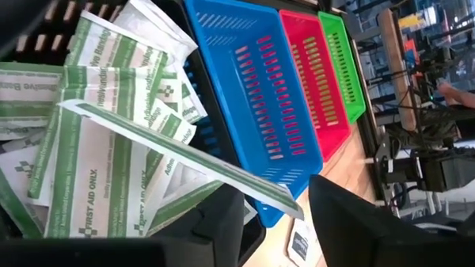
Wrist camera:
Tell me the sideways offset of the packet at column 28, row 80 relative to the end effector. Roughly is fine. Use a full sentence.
The lateral shift required before the jaws line up with the packet at column 28, row 80 is 11 centimetres left.
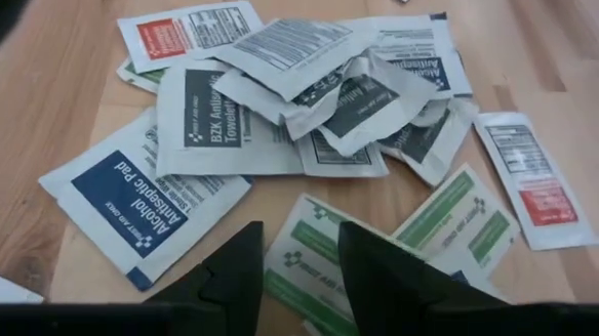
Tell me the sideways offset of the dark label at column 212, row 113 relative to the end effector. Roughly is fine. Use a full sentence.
The lateral shift required before the jaws line up with the dark label at column 212, row 113 is 3 centimetres left.
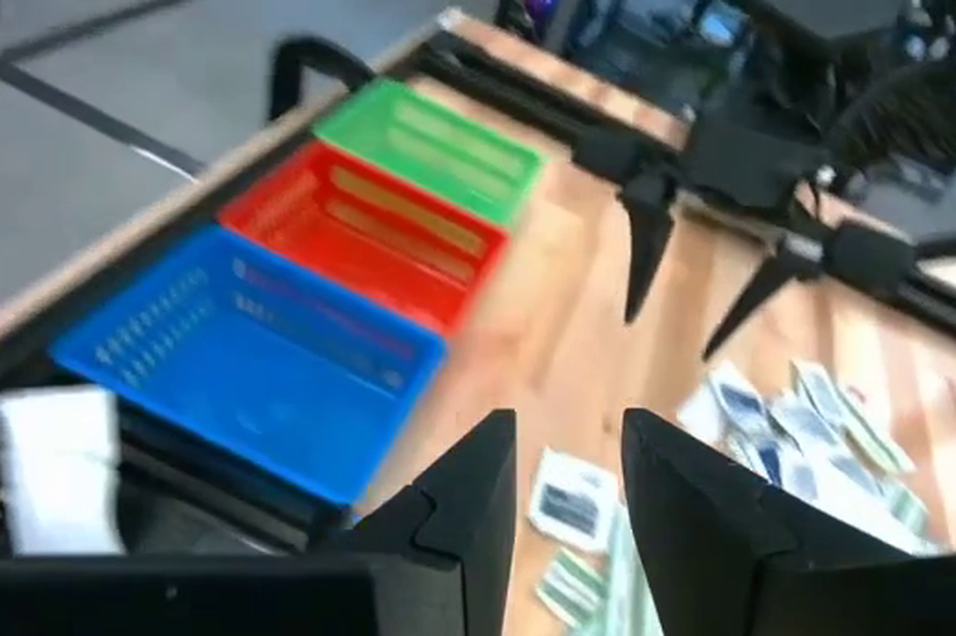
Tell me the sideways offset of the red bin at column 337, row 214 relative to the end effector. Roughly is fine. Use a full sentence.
The lateral shift required before the jaws line up with the red bin at column 337, row 214 is 15 centimetres left.
